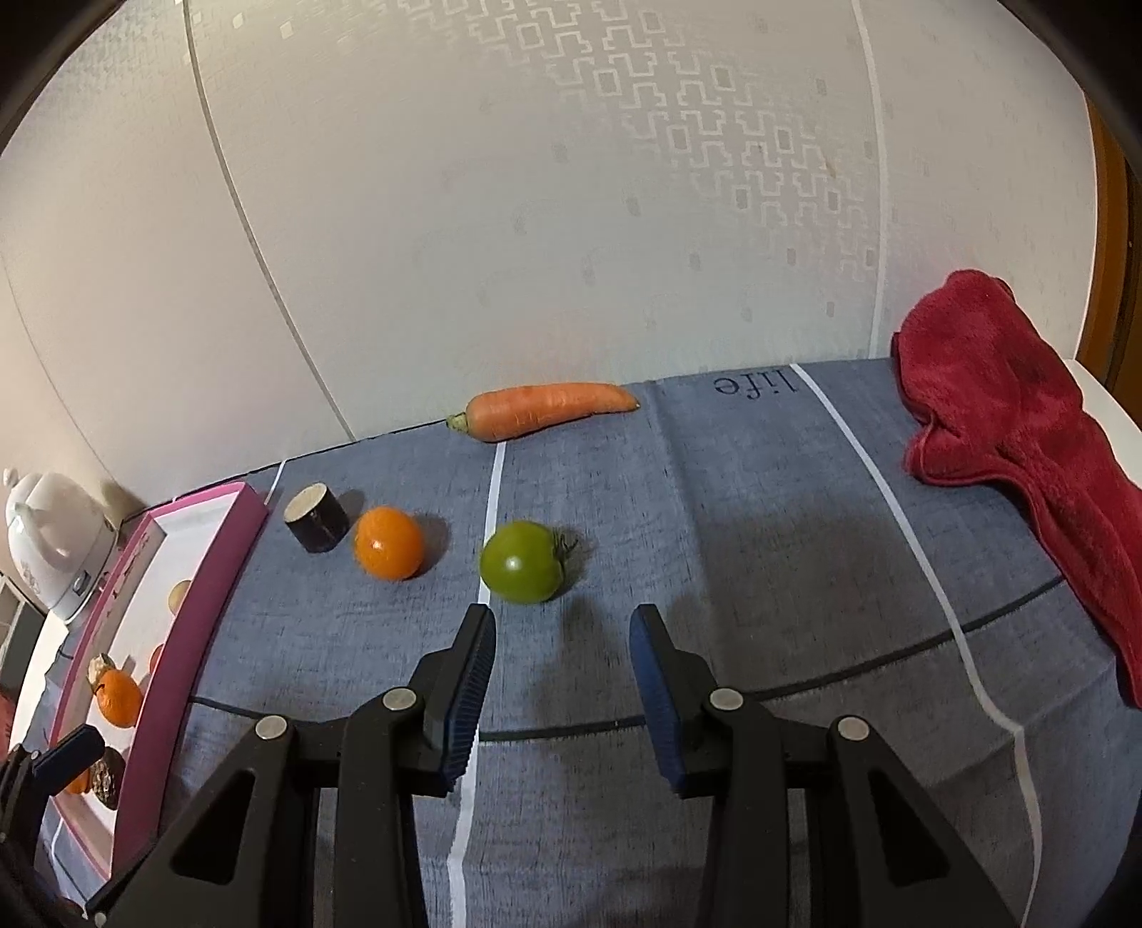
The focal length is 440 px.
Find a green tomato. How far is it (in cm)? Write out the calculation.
Position in the image: (522, 561)
Opposite edges: (513, 521), (527, 604)
Size in the image = √((527 − 513)² + (604 − 521)²) = 84 px
True size ≈ 3.2 cm
Depth = focal length × true size / size in the image = 440 × 3.2 / 84 = 16.8 cm
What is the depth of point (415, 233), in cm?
20.4
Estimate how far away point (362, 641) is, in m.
0.18
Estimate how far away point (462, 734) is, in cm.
7.5
